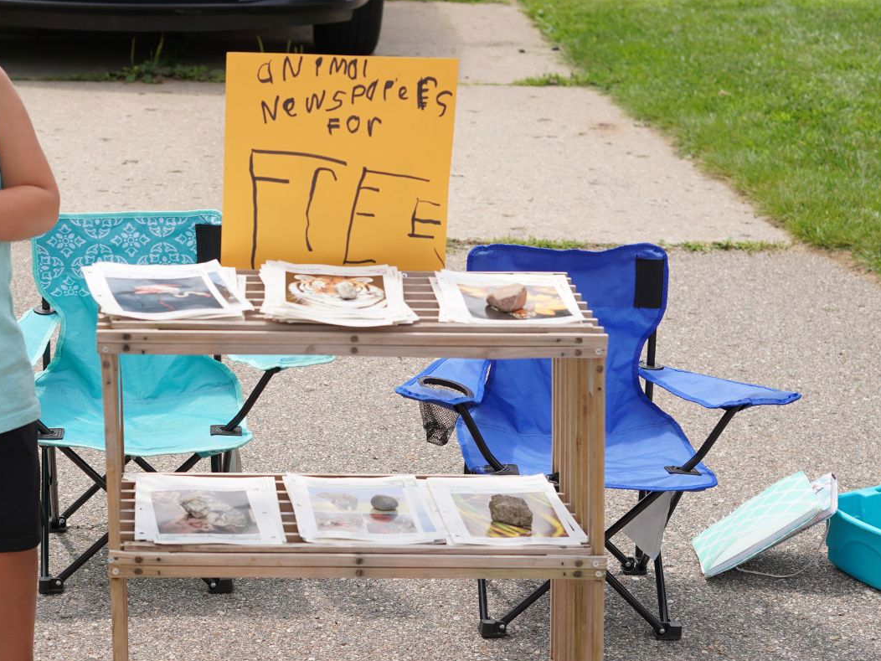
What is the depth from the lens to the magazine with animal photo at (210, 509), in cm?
298.8
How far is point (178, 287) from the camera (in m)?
2.895
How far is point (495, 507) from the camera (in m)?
2.979
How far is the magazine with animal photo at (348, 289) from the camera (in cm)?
283.6
